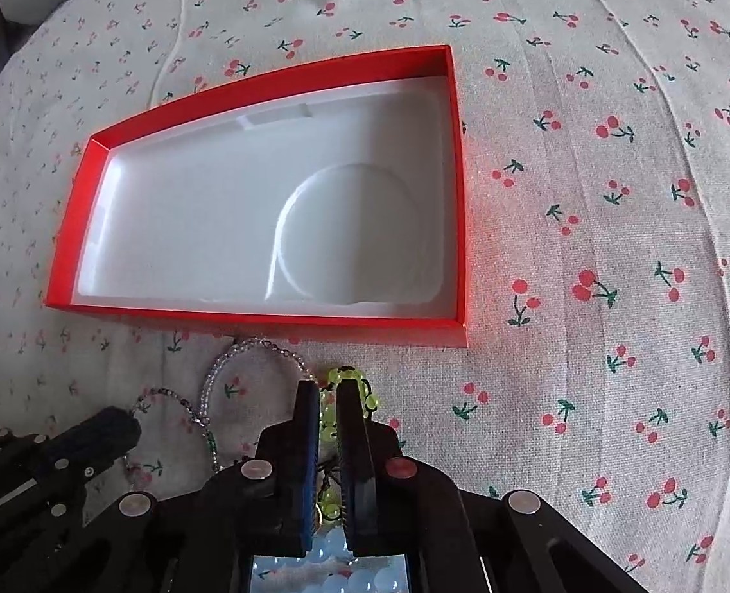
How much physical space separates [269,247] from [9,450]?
6.13 inches

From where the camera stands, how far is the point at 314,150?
138mm

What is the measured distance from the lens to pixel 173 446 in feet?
0.539

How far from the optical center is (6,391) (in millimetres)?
206

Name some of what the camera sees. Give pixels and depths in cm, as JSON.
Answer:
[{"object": "cherry-print tablecloth", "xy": [615, 110], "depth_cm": 13.9}]

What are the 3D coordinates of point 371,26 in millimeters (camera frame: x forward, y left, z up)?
(178, -7, 145)

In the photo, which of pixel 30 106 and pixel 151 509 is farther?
pixel 30 106

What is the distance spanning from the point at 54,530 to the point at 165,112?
17.4 centimetres

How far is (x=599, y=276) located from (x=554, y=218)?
29 mm

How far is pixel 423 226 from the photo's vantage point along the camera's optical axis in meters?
0.120

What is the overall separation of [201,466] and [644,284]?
0.202 meters

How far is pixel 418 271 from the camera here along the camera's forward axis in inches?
4.55

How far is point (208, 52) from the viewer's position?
0.210 m

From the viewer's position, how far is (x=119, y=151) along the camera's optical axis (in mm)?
164

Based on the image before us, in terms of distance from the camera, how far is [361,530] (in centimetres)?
6.3

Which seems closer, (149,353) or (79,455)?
(79,455)

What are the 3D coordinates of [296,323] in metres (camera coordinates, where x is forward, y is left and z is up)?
(0.104, 0.018, -0.007)

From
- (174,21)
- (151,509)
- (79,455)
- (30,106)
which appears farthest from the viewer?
(30,106)
